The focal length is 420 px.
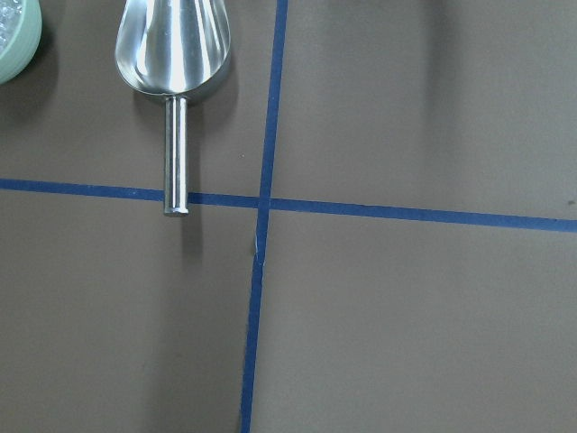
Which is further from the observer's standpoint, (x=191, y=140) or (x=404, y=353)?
(x=191, y=140)

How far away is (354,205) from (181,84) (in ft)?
0.597

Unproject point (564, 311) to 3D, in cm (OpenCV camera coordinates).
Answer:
(23.0, 8.1, 34.7)

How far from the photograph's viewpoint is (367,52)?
374mm

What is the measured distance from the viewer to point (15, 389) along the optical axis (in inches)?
14.57

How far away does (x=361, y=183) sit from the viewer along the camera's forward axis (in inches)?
14.40

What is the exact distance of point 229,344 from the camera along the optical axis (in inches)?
14.25

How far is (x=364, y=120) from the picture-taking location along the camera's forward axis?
0.370 m

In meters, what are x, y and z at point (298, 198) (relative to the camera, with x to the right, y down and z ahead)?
(0.008, -0.014, 0.368)

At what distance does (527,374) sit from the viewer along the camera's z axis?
0.345 meters

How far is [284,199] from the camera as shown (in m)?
0.369

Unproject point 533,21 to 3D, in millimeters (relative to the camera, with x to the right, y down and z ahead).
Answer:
(216, -172, 368)

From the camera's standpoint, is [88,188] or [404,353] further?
[88,188]

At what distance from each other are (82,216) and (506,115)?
15.24 inches

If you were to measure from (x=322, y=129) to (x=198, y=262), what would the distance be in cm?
16.1

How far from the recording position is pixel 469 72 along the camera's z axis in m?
0.367

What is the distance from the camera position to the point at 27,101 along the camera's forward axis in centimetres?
39.1

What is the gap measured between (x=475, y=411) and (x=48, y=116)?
0.459 m

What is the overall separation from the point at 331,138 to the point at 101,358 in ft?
0.923

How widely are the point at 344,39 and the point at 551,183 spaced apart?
0.719 ft
